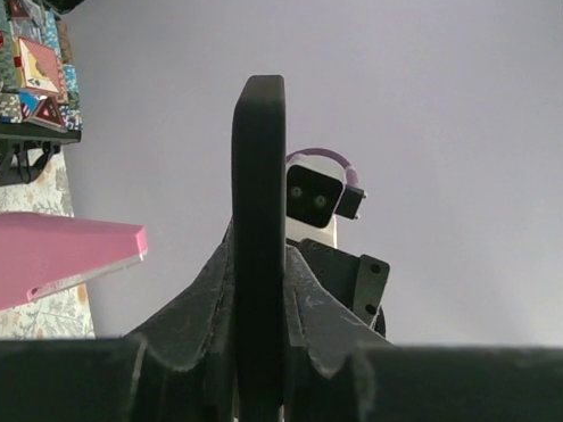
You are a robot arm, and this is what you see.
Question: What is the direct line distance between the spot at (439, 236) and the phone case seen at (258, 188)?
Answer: 34.6 inches

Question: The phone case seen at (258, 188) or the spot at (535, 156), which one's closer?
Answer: the phone case seen at (258, 188)

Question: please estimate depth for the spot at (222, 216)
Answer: 36.0 inches

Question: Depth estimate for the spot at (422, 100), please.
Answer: 35.2 inches

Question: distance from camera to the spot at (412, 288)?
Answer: 36.9 inches

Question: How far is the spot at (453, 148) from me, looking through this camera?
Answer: 35.7 inches

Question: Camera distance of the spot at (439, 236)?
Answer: 36.4 inches

